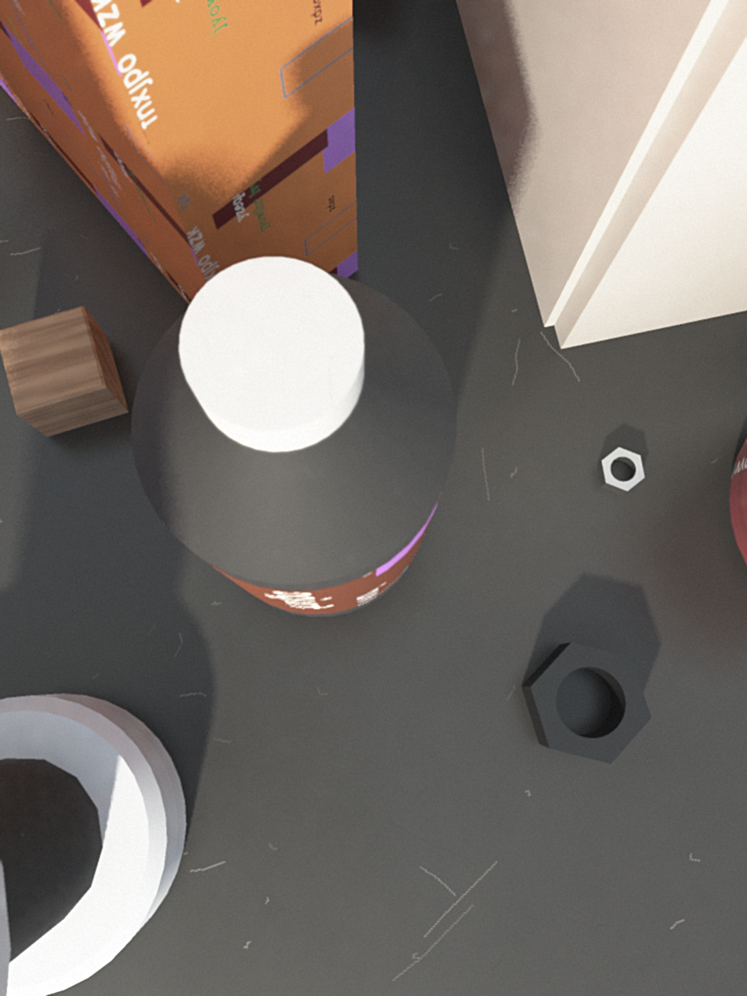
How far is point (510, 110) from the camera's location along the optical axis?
11.64 inches

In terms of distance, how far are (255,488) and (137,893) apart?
0.136m

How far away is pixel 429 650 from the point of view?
28.8cm

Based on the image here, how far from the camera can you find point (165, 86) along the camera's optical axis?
0.169 metres

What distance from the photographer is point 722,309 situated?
1.001 feet

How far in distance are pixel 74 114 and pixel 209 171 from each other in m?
0.057

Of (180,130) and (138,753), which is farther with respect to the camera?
(138,753)

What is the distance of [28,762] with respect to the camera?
0.783ft

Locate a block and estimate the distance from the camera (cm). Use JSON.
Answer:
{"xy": [61, 372], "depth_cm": 27.6}

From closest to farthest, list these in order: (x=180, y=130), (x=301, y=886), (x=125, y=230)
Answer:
(x=180, y=130), (x=301, y=886), (x=125, y=230)

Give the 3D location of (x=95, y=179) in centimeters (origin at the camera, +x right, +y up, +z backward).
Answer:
(-8.8, 10.1, -28.6)

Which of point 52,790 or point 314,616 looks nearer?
point 52,790

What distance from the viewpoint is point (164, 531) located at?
0.968ft

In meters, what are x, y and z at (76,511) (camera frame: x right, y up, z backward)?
(-0.098, -0.004, -0.296)

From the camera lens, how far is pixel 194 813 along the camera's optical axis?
10.95 inches

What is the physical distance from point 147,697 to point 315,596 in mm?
99

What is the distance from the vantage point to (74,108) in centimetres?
22.6

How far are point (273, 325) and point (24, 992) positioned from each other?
19.8 cm
